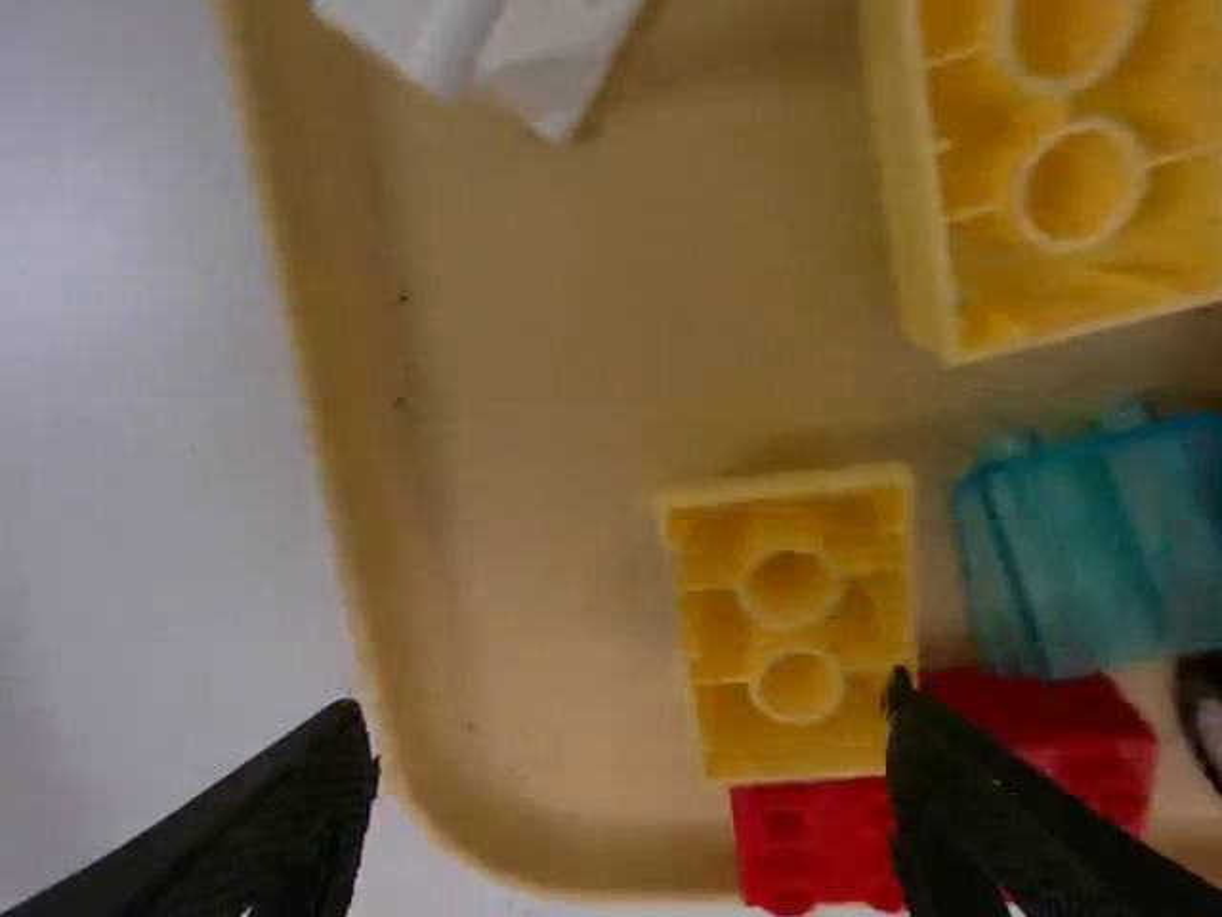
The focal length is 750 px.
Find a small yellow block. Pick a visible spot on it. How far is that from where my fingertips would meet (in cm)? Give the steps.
Where the fingertips would meet: at (631, 736), depth ~ 9.5 cm
Small yellow block: at (800, 633), depth ~ 10.5 cm
Ahead = object depth - fingertip depth = 10.5 - 9.5 = 1.0 cm
Right of the fingertips ~ 2.4 cm
Down from the fingertips ~ -1.1 cm
Total distance = sqrt(ahead**2 + right**2 + down**2) = sqrt(1.0**2 + 2.4**2 + (-1.1)**2) = 2.8 cm
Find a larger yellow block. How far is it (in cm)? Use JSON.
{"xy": [1070, 182], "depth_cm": 8.1}
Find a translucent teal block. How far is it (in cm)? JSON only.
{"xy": [1089, 545], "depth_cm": 10.5}
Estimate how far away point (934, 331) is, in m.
0.09
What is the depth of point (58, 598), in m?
0.14
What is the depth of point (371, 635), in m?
0.12
